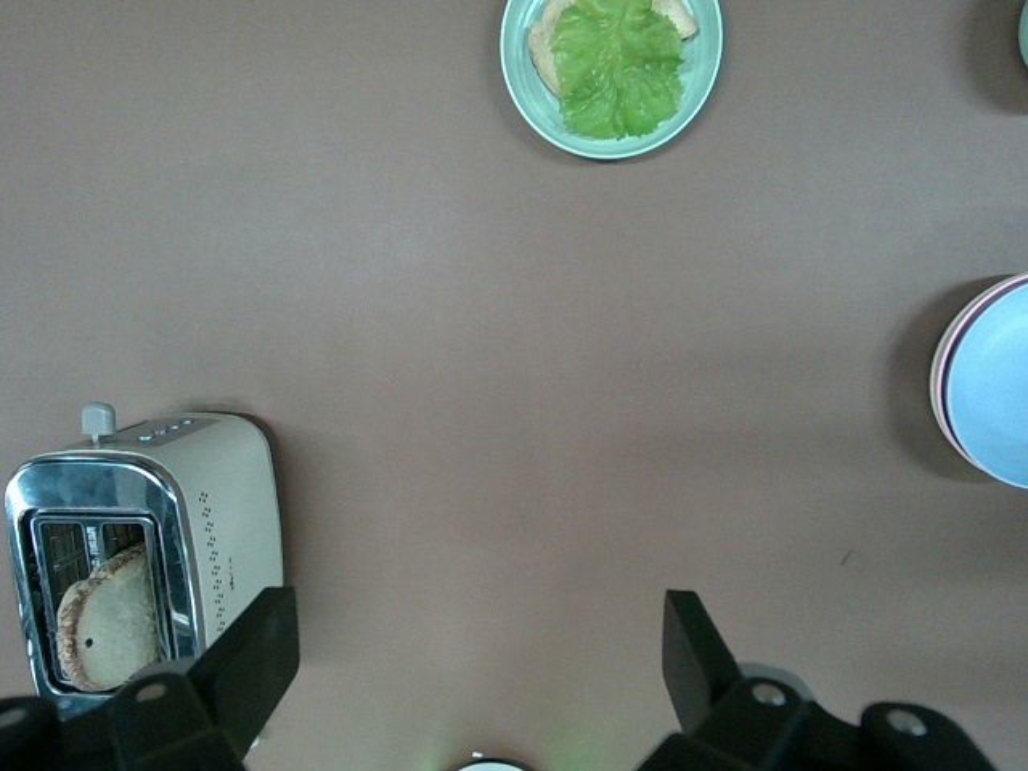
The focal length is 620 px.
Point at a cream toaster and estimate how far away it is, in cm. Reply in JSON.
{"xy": [172, 490], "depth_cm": 49.5}
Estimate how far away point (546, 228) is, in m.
0.608
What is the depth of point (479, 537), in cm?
66.9
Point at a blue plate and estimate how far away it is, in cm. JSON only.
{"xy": [987, 384], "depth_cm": 58.8}
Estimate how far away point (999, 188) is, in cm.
58.2
